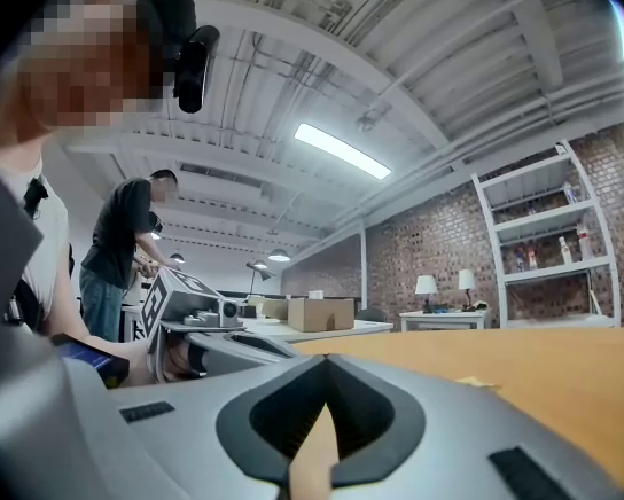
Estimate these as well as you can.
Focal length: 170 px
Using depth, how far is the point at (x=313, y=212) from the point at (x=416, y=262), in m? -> 2.463 metres.
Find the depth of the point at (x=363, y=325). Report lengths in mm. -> 842 millimetres.
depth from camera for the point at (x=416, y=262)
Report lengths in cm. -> 222.1 centimetres.
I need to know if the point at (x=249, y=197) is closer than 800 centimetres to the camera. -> Yes.
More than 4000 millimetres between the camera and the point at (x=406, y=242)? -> No.
